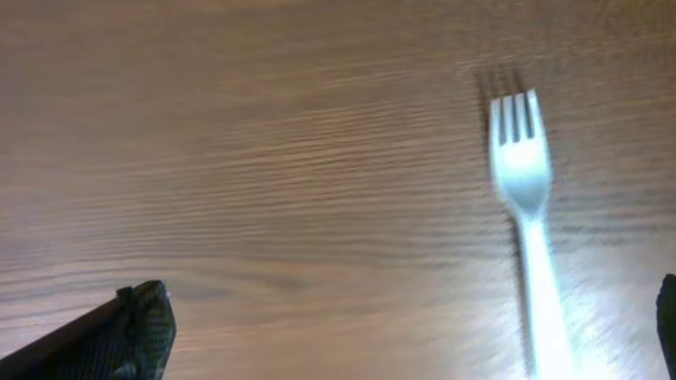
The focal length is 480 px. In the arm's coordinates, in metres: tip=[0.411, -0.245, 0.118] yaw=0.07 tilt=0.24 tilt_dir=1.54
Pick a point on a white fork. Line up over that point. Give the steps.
White fork: pixel (522, 173)
Where the gripper would land: (397, 158)
Gap right in the picture ~ 0.056 m
Gap up in the picture ~ -0.005 m
Picture right, in the arm's axes = (cos(yaw), sin(yaw)) = (cos(0.07), sin(0.07)) = (0.998, 0.070)
Picture up, in the arm's axes = (-sin(yaw), cos(yaw)) = (-0.070, 0.998)
Move = gap right * picture right + gap up * picture up = 0.056 * (0.998, 0.070) + (-0.005) * (-0.070, 0.998) = (0.056, -0.001) m
New position = tip + move = (0.411, -0.245) + (0.056, -0.001) = (0.467, -0.246) m
Distance to move = sqrt(0.056**2 + (-0.001)**2) = 0.056 m
Lined up already (within 0.02 m)? 0.056 >= 0.02, so no
